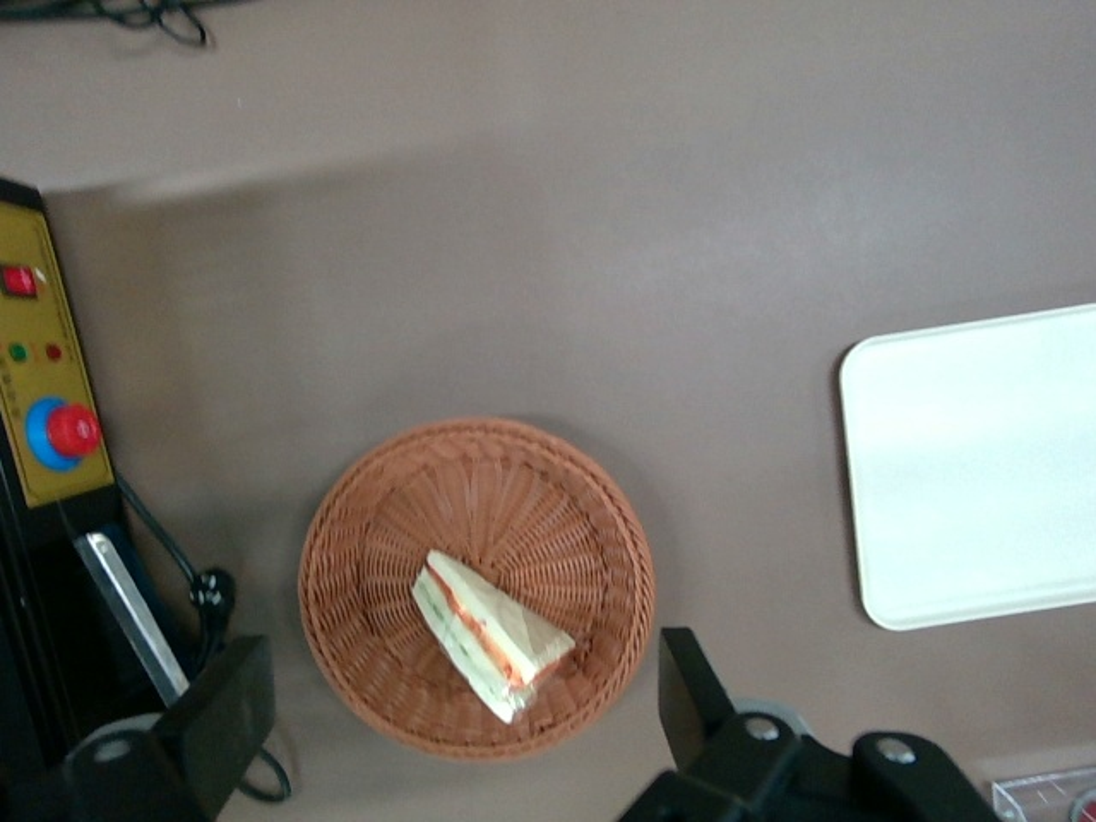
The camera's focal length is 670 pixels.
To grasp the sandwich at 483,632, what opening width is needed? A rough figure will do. 0.07 meters
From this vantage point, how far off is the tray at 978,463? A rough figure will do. 0.59 meters
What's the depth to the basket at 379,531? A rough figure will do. 0.58 meters
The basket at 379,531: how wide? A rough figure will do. 0.30 meters
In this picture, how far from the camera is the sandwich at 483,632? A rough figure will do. 0.51 meters
